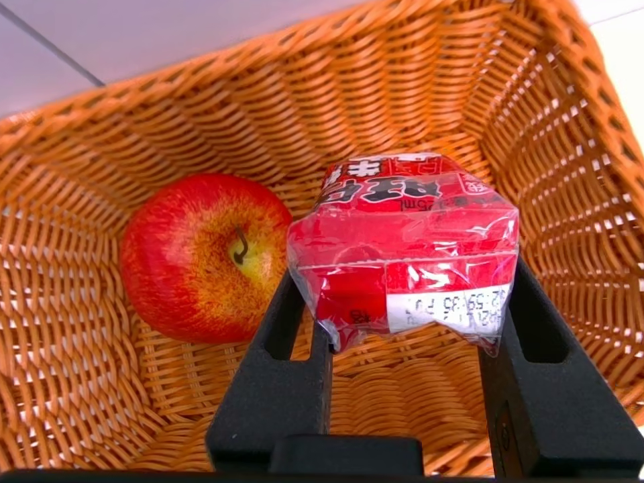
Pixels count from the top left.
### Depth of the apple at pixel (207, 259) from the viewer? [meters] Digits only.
0.183

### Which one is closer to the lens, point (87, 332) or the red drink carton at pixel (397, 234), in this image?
red drink carton at pixel (397, 234)

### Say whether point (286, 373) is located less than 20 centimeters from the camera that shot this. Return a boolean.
true

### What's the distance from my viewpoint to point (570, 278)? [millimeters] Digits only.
197

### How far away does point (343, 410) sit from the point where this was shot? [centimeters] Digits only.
21.0

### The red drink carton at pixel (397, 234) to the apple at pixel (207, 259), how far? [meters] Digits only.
0.120

